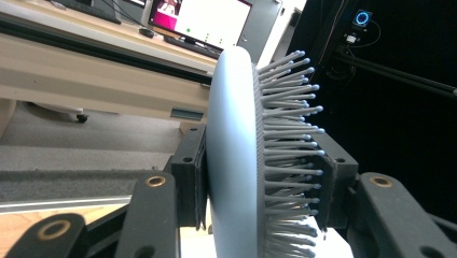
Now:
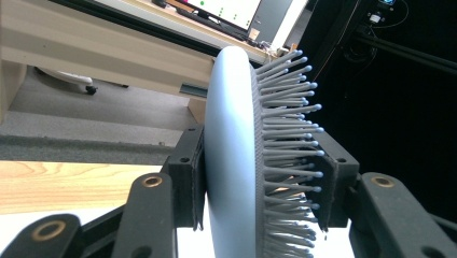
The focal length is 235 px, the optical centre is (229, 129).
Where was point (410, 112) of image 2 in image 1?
[391, 125]
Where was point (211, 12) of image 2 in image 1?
[198, 38]
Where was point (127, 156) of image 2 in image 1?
[120, 183]
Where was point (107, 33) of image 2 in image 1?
[97, 66]
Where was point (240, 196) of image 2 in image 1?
moved
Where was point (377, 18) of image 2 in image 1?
[353, 39]
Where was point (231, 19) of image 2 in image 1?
[217, 44]
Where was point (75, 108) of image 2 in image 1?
[67, 137]
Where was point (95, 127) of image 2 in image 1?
[87, 156]
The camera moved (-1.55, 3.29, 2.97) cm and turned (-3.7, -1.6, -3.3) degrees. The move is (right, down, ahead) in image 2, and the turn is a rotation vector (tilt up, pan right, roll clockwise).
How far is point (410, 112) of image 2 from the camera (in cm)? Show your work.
Match in image 1: (391, 125)
Lens distortion: small
With the camera's turn undone = (391, 125) rotated by (3.7, 1.6, 3.3) degrees = (402, 119)
Shift in x = 402 − 410 = -8 px, too small to triangulate
Estimated depth ≈ 103.8 cm
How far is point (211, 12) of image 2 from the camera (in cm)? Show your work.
Match in image 1: (198, 38)
Lens distortion: small
With the camera's turn undone = (198, 38) rotated by (3.7, 1.6, 3.3) degrees = (210, 19)
Shift in y = 19 − 12 = 7 px, too small to triangulate
Estimated depth ≈ 149.7 cm
